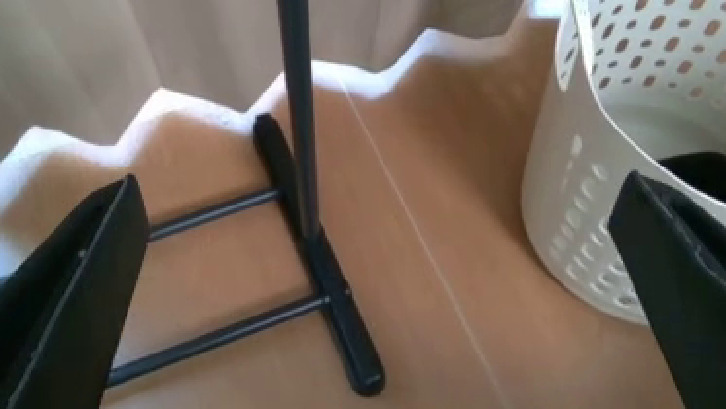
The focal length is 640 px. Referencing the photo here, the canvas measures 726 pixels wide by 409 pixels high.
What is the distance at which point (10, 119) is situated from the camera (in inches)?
30.42

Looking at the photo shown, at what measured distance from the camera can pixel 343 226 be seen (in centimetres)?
83.3

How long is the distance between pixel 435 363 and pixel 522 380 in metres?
0.102

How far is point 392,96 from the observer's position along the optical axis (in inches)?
37.23

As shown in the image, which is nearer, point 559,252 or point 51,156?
point 559,252

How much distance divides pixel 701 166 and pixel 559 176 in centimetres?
31.8

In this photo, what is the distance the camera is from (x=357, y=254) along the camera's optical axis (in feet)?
2.670

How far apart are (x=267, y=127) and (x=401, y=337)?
1.110ft

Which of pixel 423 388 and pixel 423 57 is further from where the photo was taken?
pixel 423 57

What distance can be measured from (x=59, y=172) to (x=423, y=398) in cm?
57.2

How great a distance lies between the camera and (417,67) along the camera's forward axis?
97.5cm

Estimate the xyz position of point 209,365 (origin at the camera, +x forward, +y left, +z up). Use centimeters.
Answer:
(73.1, 18.1, -18.8)

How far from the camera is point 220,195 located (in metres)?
0.847

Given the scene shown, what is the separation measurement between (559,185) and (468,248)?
19.7 centimetres

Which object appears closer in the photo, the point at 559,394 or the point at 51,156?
the point at 559,394

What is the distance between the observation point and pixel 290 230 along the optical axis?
82.2 cm

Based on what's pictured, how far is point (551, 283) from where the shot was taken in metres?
0.803

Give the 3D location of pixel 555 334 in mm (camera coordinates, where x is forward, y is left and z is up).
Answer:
(769, -230, -156)

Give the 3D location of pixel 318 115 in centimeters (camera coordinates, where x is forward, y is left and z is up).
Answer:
(92.2, 6.6, 12.8)

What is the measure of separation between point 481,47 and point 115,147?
567mm

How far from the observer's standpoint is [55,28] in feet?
2.156
